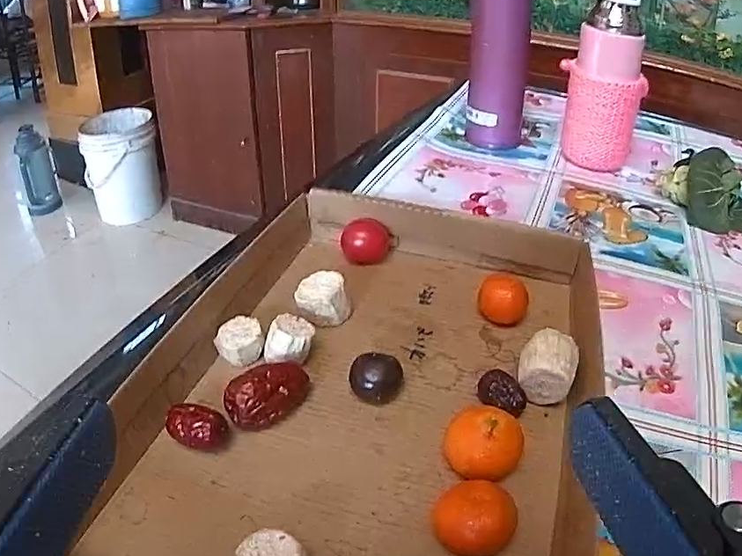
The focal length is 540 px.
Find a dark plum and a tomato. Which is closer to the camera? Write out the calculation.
Dark plum: at (375, 377), depth ≈ 26.0 cm
Tomato: at (366, 241), depth ≈ 36.5 cm
Comparison: 26.0 < 36.5
Closer: dark plum
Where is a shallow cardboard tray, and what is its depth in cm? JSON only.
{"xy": [558, 538], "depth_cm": 19.1}
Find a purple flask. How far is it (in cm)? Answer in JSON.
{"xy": [498, 46], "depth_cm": 50.7}
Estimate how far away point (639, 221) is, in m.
0.43
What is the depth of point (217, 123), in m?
1.64
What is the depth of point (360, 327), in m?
0.32
